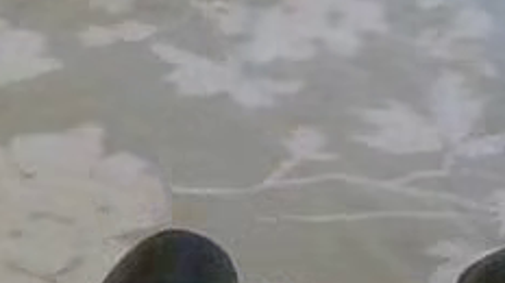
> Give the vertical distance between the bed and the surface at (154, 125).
0.0 centimetres
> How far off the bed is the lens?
27.0 centimetres
